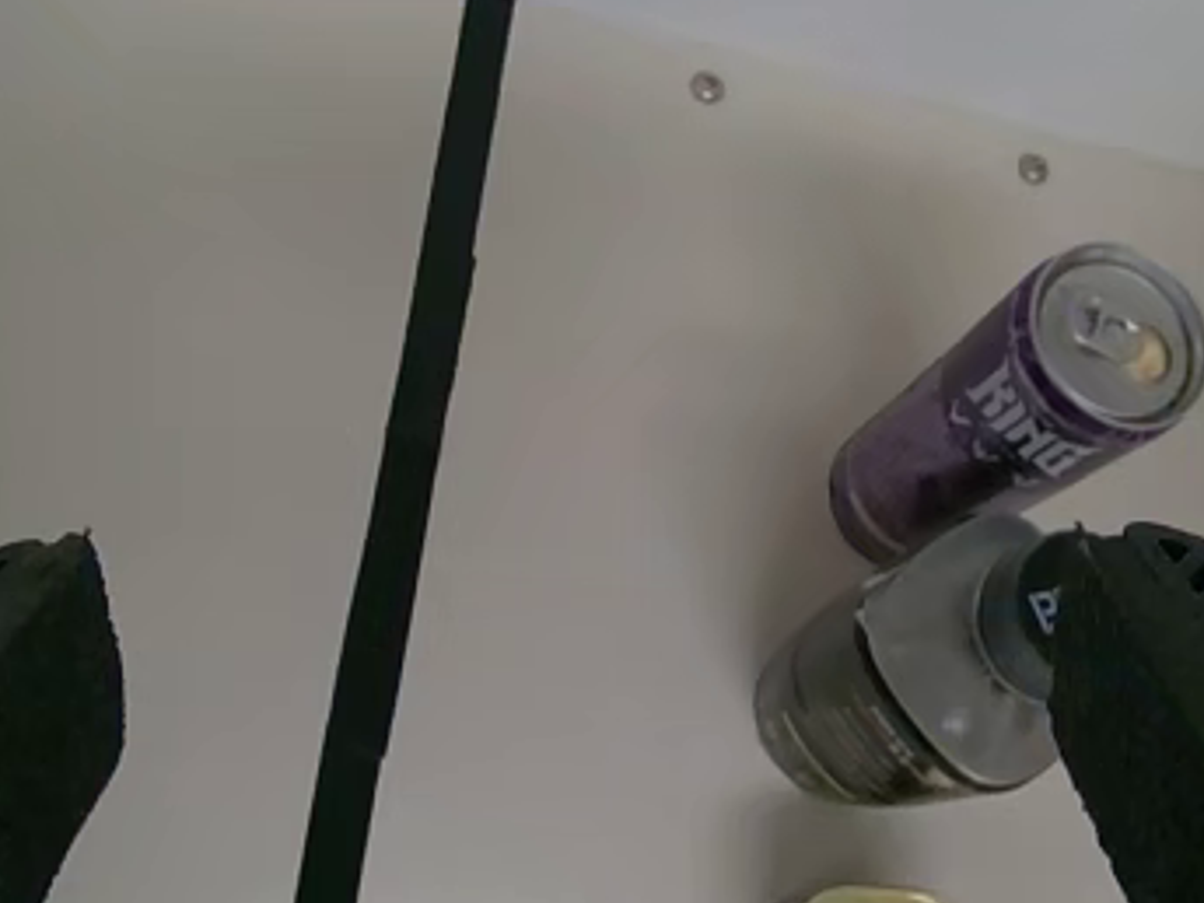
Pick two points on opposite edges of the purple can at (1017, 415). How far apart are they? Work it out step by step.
Real size ~ 5.1 cm
Opposite edges: (972, 329), (1056, 487)
Size in the image = sqrt((1056 - 972)**2 + (487 - 329)**2) = 179 px
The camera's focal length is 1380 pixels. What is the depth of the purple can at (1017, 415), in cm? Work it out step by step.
Distance = focal length * real size / size in the image = 1380 * 5.1 / 179 = 39.3 cm
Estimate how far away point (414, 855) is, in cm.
42.7
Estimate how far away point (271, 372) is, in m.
0.46
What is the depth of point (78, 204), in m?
0.46
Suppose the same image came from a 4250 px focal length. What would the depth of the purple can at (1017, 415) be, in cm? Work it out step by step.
Distance = focal length * real size / size in the image = 4250 * 5.1 / 179 = 121.1 cm
